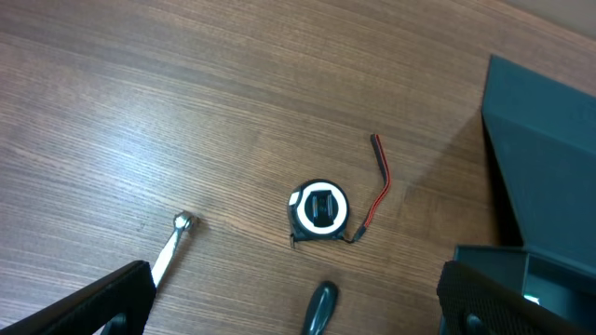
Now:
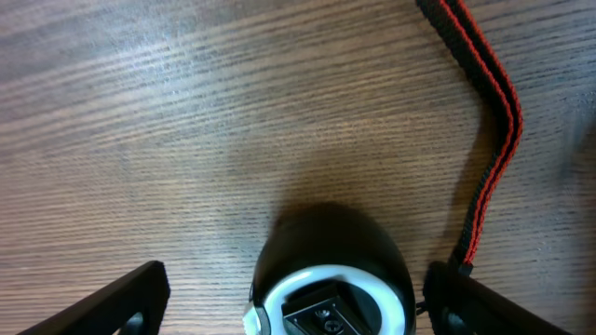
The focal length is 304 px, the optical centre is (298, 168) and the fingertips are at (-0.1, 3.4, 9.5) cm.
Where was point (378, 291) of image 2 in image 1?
[341, 197]
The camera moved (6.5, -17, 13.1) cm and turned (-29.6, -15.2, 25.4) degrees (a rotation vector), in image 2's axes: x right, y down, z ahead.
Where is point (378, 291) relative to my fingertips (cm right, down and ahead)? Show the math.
Same point in image 1: (341, 197)
Lens distortion: small
Without the rotation = (341, 197) rotated by (29.6, 15.2, -25.4) degrees = (408, -16)
Disparity in y = -16 - 291 = -307 px
Pixels from centre = -16 - 168 = -184 px
Depth = (focal length * move down - pixels from centre * move ahead) / disparity = (304 * (-17) - (-184) * 13.1) / (-307) = (-5168 - (-2410.4)) / (-307) = -2757.6 / (-307) = 9.0 cm
Right of the camera = (x - centre x) * depth / focal length = (378 - 298) * 9.0 / 304 = 2.4 cm
Down from the camera = (y - centre y) * depth / focal length = (291 - 168) * 9.0 / 304 = 3.6 cm
Offset = (right, down, depth) - fingertips = (2.4, 3.6, 9.0) - (-0.1, 3.4, 9.5) = (2.5, 0.2, -0.5) cm
Is that point where the fingertips would close? maybe
